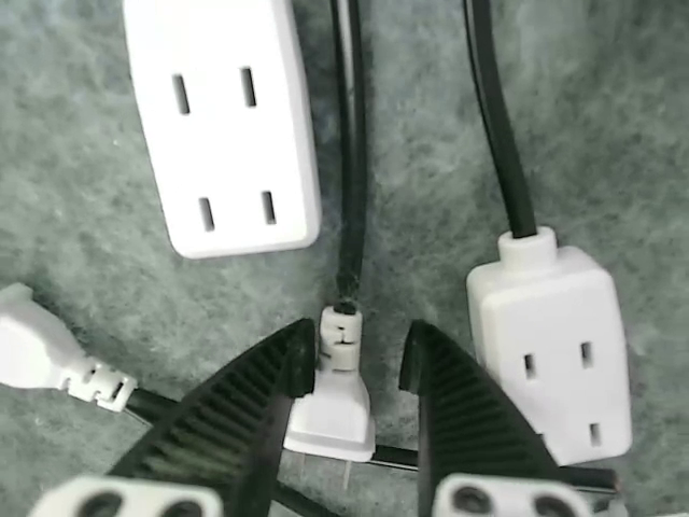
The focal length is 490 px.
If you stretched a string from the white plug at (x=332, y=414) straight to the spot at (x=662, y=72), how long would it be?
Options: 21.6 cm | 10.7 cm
10.7 cm
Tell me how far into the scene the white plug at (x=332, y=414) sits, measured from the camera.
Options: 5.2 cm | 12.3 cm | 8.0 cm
12.3 cm
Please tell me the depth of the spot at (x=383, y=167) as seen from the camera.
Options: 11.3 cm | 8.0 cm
11.3 cm
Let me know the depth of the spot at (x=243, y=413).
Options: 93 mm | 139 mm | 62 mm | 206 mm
93 mm
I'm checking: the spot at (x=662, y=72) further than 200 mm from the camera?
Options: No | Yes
No
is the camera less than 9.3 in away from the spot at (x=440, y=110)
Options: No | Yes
Yes
